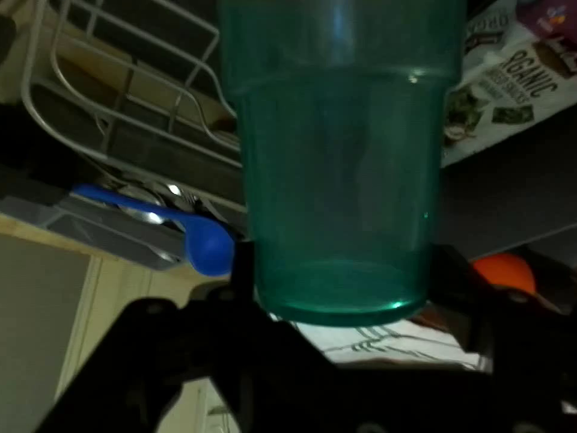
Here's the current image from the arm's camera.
(1) How much extra distance from the camera does the point at (17, 231) have compared with the point at (563, 311)?
Solution: about 364 mm
(2) How far does the camera sit from the point at (503, 86)?
Solution: about 254 mm
(3) Camera distance of the point at (156, 27)?
Solution: about 283 mm
(4) Is the distance from the camera to the point at (51, 365) greater than the distance to the point at (137, 231)? Answer yes or no.
Solution: yes
(5) Give the depth of the point at (379, 266) relative to the camera.
Solution: about 137 mm
(6) Find the distance between the point at (503, 86) and the point at (137, 231).
Solution: about 460 mm
